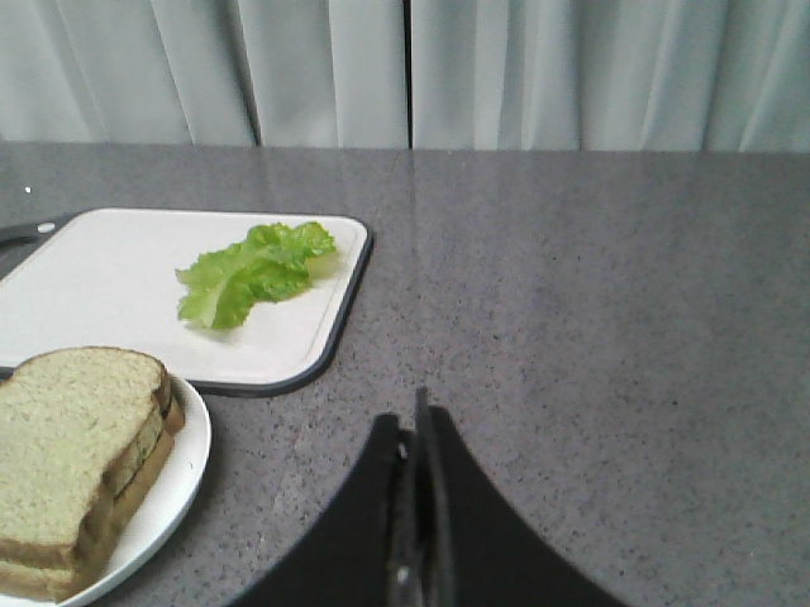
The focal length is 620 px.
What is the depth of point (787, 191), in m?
0.63
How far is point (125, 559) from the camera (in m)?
0.32
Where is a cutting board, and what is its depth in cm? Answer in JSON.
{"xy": [99, 285], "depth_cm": 53.7}
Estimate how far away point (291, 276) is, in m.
0.51
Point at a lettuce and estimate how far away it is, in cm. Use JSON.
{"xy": [262, 268], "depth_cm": 51.1}
